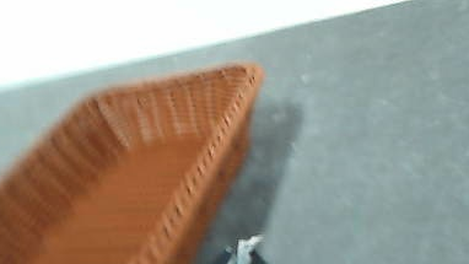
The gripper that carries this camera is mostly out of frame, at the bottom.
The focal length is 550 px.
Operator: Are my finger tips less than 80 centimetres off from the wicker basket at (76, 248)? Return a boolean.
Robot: True
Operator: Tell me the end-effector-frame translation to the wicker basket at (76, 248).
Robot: 13.2 centimetres left, 15.5 centimetres down, 26.6 centimetres forward
